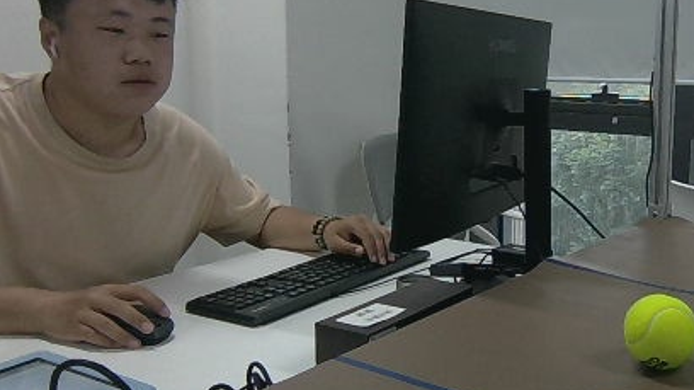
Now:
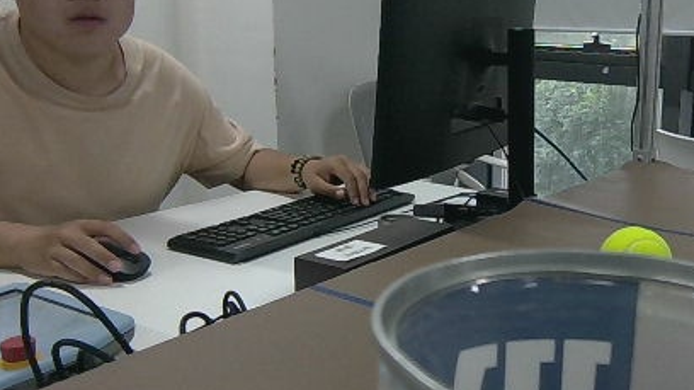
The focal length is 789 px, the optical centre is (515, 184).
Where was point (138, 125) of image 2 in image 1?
[158, 186]
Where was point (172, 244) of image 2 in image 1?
[191, 307]
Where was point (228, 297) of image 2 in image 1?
[252, 368]
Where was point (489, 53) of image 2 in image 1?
[505, 114]
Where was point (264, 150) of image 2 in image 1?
[281, 208]
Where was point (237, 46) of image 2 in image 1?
[251, 102]
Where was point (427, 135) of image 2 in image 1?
[446, 196]
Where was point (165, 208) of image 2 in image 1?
[182, 268]
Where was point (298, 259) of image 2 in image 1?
[319, 325]
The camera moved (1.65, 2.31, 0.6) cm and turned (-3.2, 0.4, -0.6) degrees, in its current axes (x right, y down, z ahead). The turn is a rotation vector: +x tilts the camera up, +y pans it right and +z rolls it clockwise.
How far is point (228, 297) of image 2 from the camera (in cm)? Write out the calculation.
Same point in image 1: (252, 368)
Lens distortion: small
With the camera's turn undone = (252, 368) rotated by (3.2, -0.4, 0.6) degrees = (247, 320)
Disparity in y = 320 - 297 = 23 px
Pixels from centre = 320 - 184 = 136 px
Depth = (focal length * move down - pixels from centre * move ahead) / disparity = (789 * 2.31 - 136 * 0.6) / 23 = (1822.59 - 81.6) / 23 = 1740.99 / 23 = 75.7 cm
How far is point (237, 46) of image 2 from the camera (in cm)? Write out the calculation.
Same point in image 1: (251, 102)
Lens distortion: small
With the camera's turn undone = (251, 102) rotated by (3.2, -0.4, 0.6) degrees = (244, 54)
Disparity in y = 54 - 46 = 8 px, too small to triangulate
Depth by eye: about 229.7 cm
